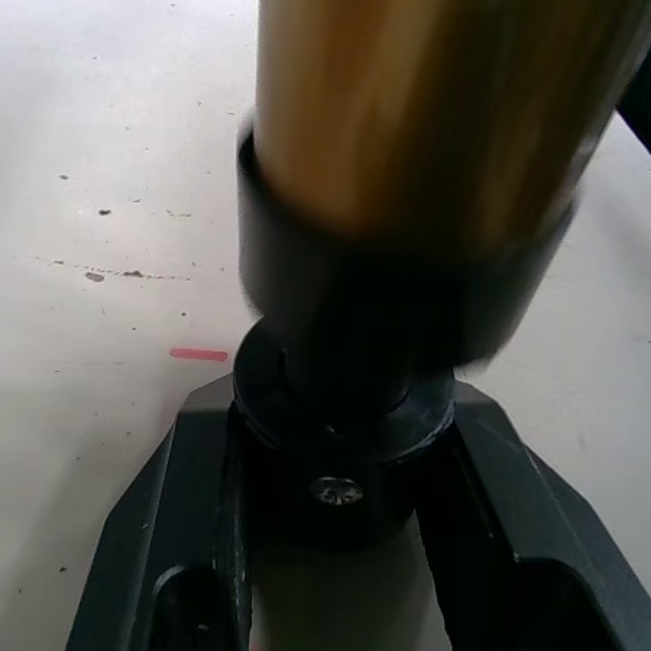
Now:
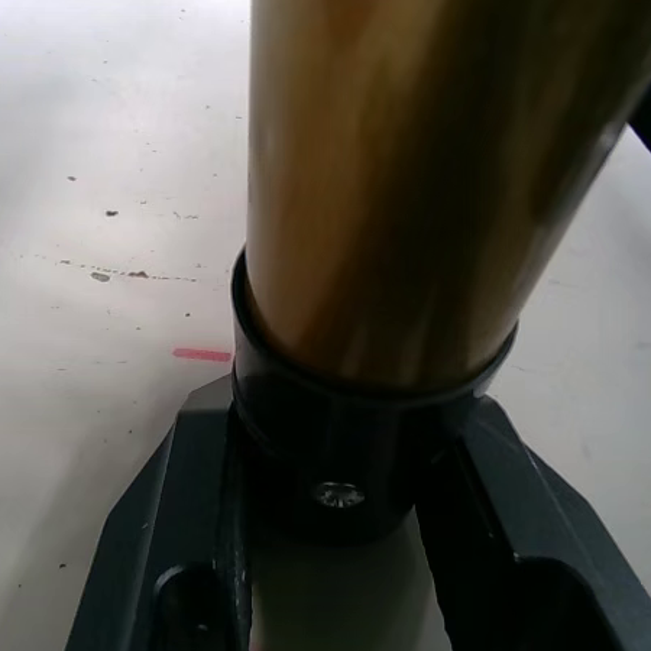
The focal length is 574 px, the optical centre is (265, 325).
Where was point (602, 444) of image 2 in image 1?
[600, 439]
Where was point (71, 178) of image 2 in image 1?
[63, 177]
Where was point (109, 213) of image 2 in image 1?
[102, 212]
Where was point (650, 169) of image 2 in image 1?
[642, 163]
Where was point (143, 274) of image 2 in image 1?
[138, 273]
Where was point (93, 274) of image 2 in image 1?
[87, 274]
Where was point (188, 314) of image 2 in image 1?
[184, 314]
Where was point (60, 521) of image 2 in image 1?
[58, 525]
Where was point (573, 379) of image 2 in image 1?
[570, 374]
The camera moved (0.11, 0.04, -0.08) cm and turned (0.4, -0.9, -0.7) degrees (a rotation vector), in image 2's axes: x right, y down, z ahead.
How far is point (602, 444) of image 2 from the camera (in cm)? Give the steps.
Same point in image 1: (600, 439)
Lens distortion: too large to triangulate
Depth by eye ≈ 10.2 cm
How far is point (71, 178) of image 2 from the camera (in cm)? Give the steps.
Same point in image 1: (63, 177)
Lens distortion: small
Without the rotation = (63, 177) rotated by (-0.4, 0.9, 0.7) degrees = (75, 180)
Shift in x = 75 − 71 = 4 px, too small to triangulate
Depth by eye ≈ 14.8 cm
